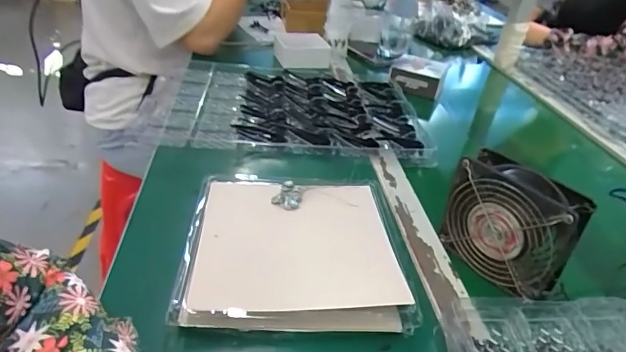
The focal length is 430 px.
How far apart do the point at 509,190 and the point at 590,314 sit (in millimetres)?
133

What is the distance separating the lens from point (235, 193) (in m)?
0.50

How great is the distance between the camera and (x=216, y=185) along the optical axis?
1.658ft

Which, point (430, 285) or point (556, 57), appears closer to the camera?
point (430, 285)

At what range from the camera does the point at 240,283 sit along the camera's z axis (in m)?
0.50

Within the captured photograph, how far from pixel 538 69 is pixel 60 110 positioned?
2525mm

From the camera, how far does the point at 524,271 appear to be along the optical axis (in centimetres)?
42.3

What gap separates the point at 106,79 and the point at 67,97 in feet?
0.68

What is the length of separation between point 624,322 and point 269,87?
62.8cm

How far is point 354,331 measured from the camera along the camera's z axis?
0.36 metres

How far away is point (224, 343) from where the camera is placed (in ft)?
1.20

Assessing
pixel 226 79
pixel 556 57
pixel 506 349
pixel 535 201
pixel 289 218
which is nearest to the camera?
pixel 506 349

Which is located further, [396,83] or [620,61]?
[620,61]

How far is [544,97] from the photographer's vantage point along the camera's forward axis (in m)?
1.01

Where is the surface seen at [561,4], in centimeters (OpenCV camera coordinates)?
(95.7, -65.9, 165.6)

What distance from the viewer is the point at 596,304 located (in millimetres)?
401

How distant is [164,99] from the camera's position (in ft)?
2.35

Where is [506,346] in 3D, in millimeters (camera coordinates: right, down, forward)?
(158, 140, 353)

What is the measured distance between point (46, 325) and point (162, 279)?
0.24 m

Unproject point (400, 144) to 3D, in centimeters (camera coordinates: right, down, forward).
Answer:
(13.3, -4.8, 65.4)

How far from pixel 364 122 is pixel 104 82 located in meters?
0.69

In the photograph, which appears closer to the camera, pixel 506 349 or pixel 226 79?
pixel 506 349

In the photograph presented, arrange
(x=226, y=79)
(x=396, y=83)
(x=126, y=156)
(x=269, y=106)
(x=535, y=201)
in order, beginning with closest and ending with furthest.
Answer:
(x=535, y=201)
(x=269, y=106)
(x=226, y=79)
(x=396, y=83)
(x=126, y=156)
